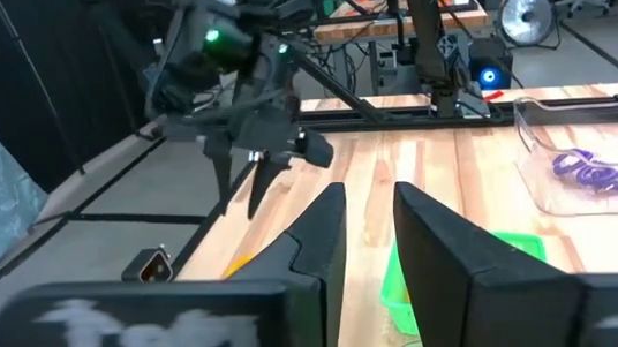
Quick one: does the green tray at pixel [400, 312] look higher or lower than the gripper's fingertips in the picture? lower
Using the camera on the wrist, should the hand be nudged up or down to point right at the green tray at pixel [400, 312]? down
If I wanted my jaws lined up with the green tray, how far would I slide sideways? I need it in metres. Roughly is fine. right by 0.04
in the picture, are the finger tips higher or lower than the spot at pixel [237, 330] higher
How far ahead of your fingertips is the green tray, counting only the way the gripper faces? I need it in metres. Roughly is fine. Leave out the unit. 0.17
